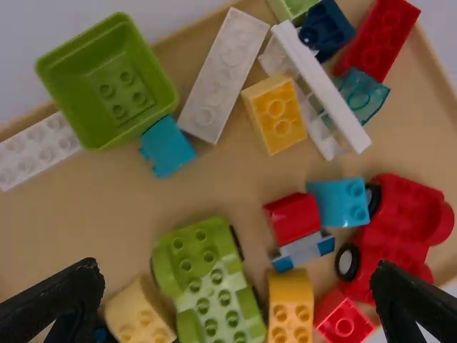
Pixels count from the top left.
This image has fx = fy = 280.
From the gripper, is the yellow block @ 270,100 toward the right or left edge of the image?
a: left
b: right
b
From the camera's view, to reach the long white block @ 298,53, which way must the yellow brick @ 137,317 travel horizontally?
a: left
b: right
b
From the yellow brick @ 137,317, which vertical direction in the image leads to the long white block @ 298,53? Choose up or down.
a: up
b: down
a
